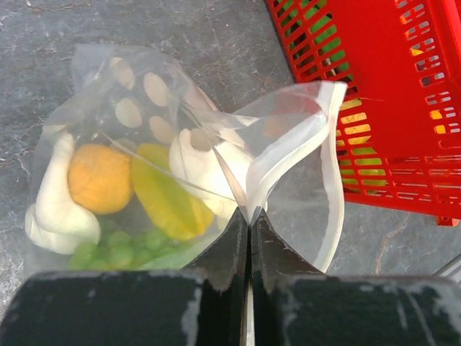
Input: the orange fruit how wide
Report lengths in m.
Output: 0.055 m
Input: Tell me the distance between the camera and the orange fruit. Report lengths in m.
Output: 0.288 m
